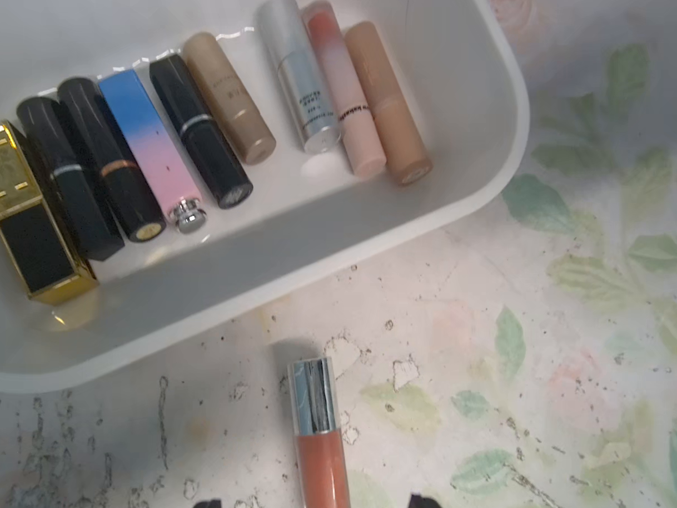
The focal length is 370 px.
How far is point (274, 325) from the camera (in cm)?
19.7
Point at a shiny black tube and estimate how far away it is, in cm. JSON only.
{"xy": [69, 185], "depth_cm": 17.2}
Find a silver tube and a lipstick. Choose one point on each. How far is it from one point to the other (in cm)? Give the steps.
Silver tube: pixel (300, 73), depth ~ 19.9 cm
Lipstick: pixel (322, 445), depth ~ 17.1 cm
Offset in the image plane ~ 17.5 cm
Depth offset = 19.9 - 17.1 = 2.8 cm
Straight-line distance = sqrt(offset in the image plane**2 + depth offset**2) = sqrt(17.5**2 + 2.8**2) = 17.7 cm
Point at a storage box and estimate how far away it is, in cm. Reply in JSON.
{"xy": [520, 128], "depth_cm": 15.7}
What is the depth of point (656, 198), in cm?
23.6
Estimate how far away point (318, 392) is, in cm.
17.7
